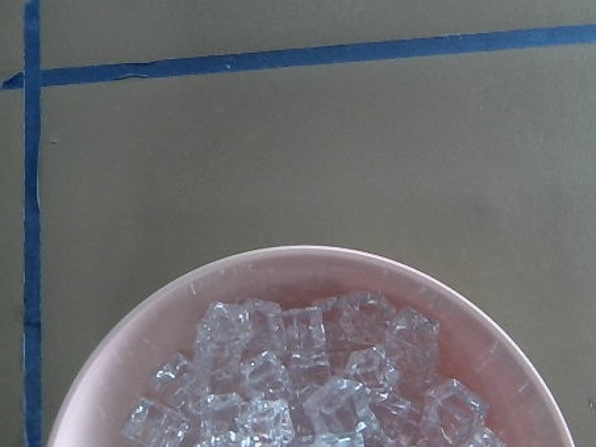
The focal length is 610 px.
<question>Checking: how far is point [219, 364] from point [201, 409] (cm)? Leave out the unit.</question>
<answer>2.3</answer>
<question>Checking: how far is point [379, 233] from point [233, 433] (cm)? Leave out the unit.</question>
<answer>12.6</answer>
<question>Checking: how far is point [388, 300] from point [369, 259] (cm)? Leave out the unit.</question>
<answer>5.4</answer>
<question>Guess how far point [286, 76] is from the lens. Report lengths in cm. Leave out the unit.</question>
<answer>33.9</answer>
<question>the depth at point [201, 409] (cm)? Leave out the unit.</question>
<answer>28.5</answer>
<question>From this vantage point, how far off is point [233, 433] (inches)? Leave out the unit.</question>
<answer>11.1</answer>
